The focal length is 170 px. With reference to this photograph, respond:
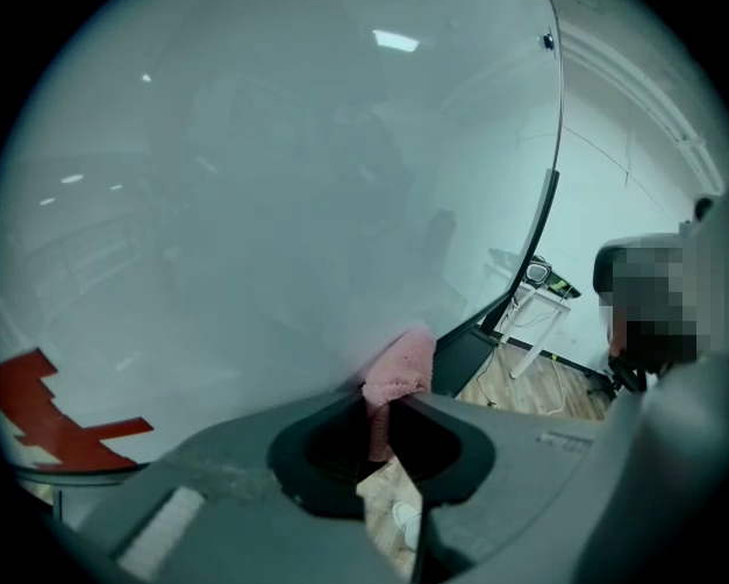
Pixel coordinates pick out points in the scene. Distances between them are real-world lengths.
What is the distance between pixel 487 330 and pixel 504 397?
3.408ft

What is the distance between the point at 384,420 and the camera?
0.09m

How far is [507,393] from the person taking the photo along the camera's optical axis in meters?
0.96

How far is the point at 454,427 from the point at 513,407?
1501mm

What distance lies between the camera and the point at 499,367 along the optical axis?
117.8 cm

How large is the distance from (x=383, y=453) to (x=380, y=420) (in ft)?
0.10

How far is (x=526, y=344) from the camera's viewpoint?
1.37 metres

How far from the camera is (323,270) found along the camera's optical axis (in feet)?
0.24

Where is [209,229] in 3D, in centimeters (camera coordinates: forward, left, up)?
(4.2, 4.6, 1.9)

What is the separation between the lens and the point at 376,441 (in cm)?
8.9

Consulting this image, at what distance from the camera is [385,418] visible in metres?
0.09

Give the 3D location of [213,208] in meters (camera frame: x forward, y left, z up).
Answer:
(0.040, 0.044, 0.025)

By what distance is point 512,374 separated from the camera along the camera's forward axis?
1104 millimetres

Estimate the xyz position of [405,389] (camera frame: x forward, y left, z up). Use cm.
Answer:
(9.0, -2.3, -5.5)

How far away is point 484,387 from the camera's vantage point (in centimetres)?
100.0
